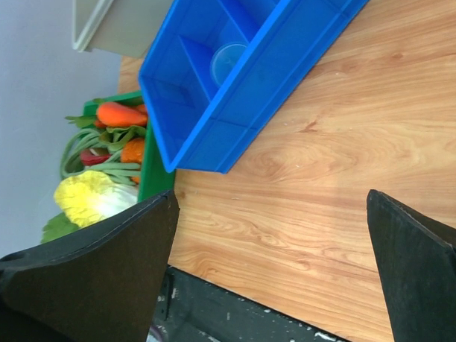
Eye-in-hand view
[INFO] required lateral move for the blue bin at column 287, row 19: Right
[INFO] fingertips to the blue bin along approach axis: 20 centimeters
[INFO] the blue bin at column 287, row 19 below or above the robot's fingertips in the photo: Above
